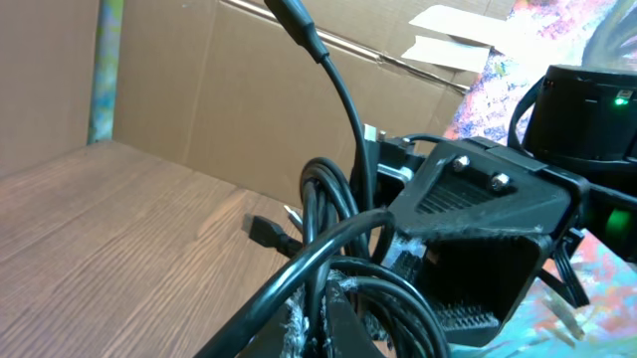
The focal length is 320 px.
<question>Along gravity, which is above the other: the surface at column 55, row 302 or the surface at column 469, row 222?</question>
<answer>the surface at column 469, row 222</answer>
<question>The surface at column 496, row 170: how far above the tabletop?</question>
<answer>approx. 41.9cm</answer>
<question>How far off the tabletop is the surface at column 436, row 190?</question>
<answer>approx. 40.3cm</answer>
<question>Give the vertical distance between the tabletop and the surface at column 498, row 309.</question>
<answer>approx. 35.4cm</answer>
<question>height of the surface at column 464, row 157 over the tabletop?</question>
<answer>approx. 41.7cm</answer>
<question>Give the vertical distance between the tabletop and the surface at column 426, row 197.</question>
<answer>approx. 40.0cm</answer>
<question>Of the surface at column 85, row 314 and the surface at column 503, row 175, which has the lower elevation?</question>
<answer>the surface at column 85, row 314</answer>
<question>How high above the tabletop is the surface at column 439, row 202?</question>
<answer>approx. 40.1cm</answer>
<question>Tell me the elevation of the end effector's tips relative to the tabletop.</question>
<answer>approx. 38.1cm</answer>
